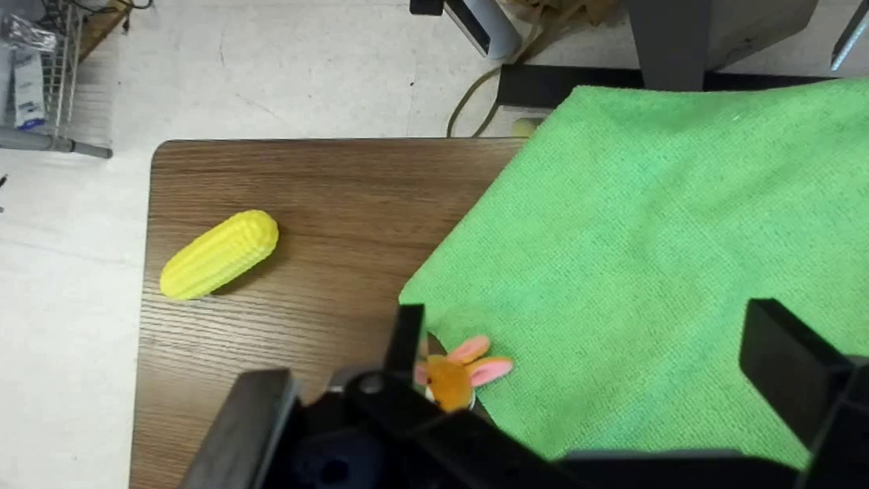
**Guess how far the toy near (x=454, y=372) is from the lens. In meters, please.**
0.309 meters.

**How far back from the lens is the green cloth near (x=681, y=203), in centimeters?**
28.8 centimeters.

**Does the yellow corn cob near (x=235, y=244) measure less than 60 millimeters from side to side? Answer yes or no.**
Yes.

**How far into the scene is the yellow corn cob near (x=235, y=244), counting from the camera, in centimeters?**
36.0 centimeters.

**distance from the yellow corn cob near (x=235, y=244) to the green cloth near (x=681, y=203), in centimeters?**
26.2 centimeters.

